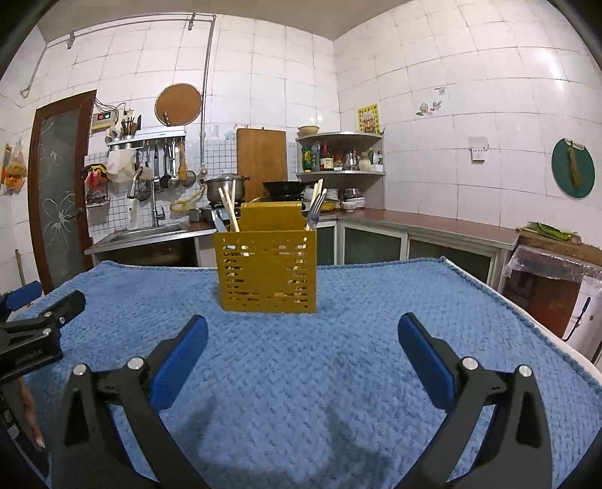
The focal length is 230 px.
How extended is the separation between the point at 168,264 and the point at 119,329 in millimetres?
937

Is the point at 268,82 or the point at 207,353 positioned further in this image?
the point at 268,82

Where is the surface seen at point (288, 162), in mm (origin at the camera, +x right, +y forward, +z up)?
(-118, 1904, 726)

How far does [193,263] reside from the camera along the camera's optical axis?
45.78 inches

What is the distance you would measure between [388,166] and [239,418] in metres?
1.947

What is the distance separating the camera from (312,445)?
136mm

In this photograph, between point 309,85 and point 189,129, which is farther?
point 309,85

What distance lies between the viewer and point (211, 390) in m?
0.191

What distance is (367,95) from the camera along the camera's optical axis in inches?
68.16

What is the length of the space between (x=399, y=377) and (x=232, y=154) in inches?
70.26

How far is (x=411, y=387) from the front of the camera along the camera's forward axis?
186 mm

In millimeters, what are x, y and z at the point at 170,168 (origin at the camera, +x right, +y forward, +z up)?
(-905, 1346, 542)

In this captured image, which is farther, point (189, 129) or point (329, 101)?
point (329, 101)

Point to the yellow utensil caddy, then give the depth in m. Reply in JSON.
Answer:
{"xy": [267, 271], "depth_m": 0.338}

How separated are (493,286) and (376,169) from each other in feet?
4.395

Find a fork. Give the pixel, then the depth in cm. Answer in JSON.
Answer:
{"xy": [315, 213], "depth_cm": 38.4}

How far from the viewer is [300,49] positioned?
1.693 m

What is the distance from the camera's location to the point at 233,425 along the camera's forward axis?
0.152 meters

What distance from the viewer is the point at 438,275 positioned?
0.460 m
